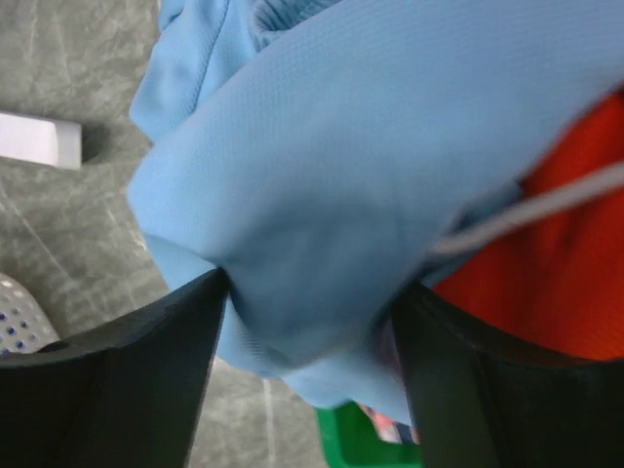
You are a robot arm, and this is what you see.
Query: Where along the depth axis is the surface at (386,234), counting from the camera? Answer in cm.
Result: Roughly 12.3 centimetres.
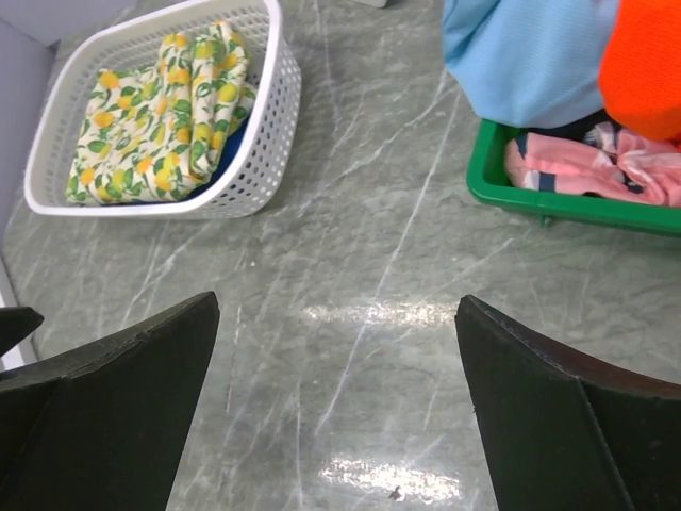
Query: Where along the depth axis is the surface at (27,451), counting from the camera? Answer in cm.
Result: Roughly 6.4 centimetres.
